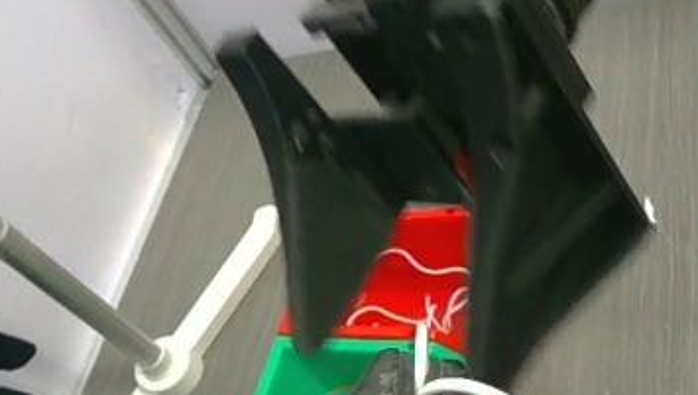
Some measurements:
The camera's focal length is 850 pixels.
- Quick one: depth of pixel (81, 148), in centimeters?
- ~95.0 centimeters.
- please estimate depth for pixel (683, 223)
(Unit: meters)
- ~0.667 meters.
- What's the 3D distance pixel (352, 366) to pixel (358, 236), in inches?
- ~13.6 inches.
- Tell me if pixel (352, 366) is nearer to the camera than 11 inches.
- No.
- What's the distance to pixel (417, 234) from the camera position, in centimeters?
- ~71.7 centimeters.
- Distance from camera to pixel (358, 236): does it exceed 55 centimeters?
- No.
